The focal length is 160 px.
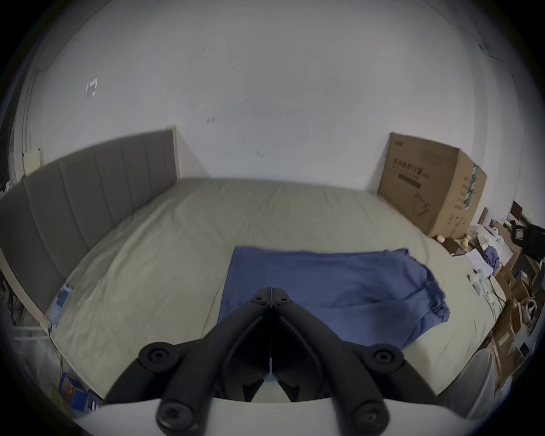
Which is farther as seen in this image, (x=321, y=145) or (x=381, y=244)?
(x=321, y=145)

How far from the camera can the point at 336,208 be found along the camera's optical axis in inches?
29.93

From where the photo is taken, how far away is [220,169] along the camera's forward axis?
104.4cm

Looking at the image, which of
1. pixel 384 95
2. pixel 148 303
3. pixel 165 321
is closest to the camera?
pixel 165 321

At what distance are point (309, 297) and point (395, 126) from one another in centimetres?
129.3

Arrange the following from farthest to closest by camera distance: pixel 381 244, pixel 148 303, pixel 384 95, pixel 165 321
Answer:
1. pixel 384 95
2. pixel 381 244
3. pixel 148 303
4. pixel 165 321

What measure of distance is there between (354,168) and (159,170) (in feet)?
4.112

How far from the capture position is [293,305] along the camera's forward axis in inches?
3.26

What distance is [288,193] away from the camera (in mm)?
861

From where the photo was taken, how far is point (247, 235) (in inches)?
20.37

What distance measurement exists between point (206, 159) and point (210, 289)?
0.926 metres

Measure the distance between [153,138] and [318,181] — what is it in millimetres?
1064

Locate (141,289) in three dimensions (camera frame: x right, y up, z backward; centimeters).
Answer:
(-31.4, -17.0, -28.6)

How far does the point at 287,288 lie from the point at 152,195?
2.711 feet

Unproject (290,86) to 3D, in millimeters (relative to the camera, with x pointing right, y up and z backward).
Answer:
(110, 793, -786)

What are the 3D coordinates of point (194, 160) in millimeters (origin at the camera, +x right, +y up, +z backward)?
(-537, 394, -1005)

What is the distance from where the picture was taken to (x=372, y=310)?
11.41 inches

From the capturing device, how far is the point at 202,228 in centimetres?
52.6

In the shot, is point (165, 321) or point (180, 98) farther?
point (180, 98)

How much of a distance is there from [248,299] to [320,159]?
96.9 cm

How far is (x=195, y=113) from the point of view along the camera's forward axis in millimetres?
846

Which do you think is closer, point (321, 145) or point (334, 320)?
point (334, 320)

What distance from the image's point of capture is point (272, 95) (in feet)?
2.671
